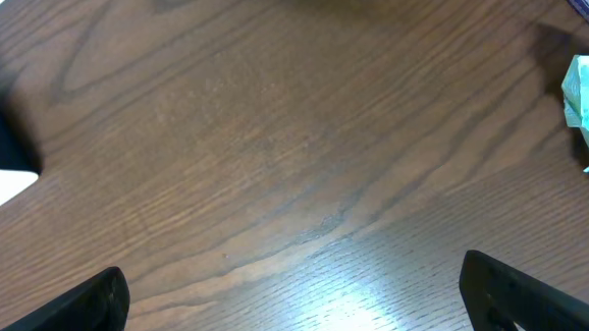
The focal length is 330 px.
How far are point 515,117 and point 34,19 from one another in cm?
42.5

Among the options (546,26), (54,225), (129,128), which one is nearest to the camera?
(546,26)

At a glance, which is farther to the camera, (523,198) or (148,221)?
(148,221)

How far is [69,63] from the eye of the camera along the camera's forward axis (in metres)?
0.30

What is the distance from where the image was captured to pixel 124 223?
30.6 centimetres

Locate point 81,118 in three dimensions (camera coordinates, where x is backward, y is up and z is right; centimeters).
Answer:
(-30.5, 4.4, -20.2)

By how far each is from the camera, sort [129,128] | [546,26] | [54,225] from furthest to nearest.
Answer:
[54,225], [129,128], [546,26]

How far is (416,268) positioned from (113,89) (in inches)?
11.99

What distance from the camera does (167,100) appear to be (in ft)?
0.94

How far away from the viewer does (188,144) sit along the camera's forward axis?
11.36 inches

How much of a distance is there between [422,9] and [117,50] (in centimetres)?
25.9

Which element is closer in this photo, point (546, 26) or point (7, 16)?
point (546, 26)

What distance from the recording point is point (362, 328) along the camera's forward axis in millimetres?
276

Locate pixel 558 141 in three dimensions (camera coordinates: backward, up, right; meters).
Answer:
(-0.240, 0.017, 0.189)

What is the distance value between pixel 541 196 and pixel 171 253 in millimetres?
304

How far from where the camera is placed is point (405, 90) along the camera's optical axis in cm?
25.5

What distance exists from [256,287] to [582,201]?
258 mm

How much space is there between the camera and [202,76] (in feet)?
0.92

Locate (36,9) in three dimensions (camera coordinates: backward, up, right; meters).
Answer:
(-0.303, 0.148, -0.244)

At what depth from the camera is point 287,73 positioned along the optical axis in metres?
0.27

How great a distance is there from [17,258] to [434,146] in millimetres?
416

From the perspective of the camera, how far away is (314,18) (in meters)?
0.26

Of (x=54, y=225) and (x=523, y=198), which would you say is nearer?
(x=523, y=198)
